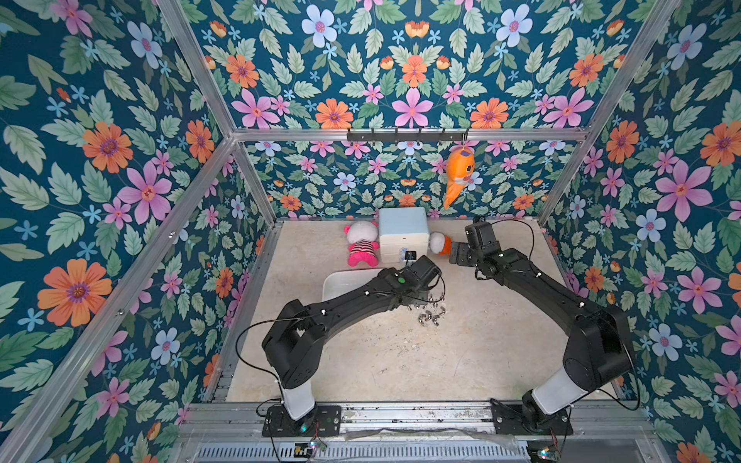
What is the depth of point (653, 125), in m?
0.739
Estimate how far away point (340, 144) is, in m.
0.997
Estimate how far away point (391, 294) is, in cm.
57.5
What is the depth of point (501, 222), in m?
0.767
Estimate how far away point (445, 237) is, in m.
1.106
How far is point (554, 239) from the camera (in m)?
1.179
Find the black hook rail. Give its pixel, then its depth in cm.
(443, 137), 93.4 cm
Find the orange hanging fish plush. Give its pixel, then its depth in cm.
(461, 159), 93.5 cm
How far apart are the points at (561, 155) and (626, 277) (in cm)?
47.4
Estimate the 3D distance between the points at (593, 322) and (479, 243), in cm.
28.7
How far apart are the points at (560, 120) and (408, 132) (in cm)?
50.1
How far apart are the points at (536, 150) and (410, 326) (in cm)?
76.5
